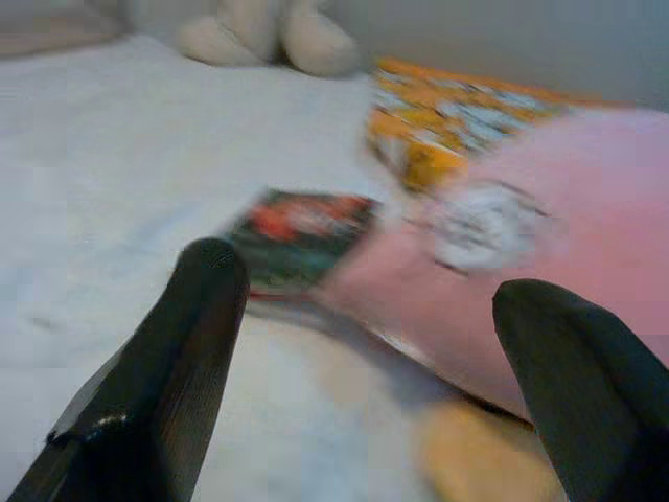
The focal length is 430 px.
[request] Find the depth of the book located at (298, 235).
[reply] Approximately 418 millimetres.
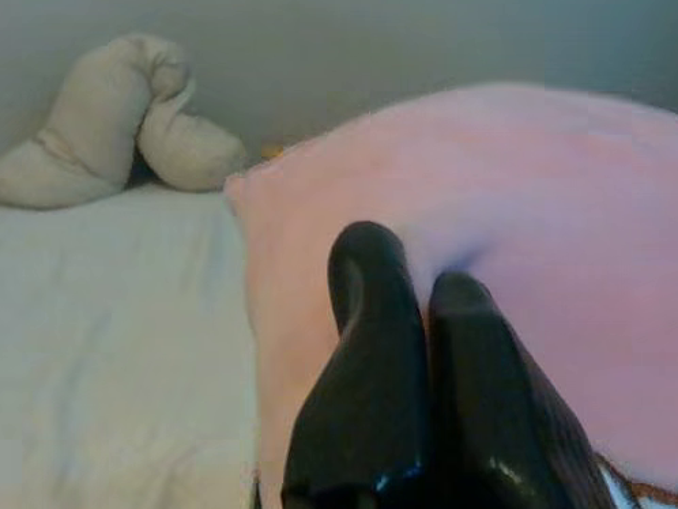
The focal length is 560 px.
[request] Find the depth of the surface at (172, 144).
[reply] Approximately 1082 millimetres.
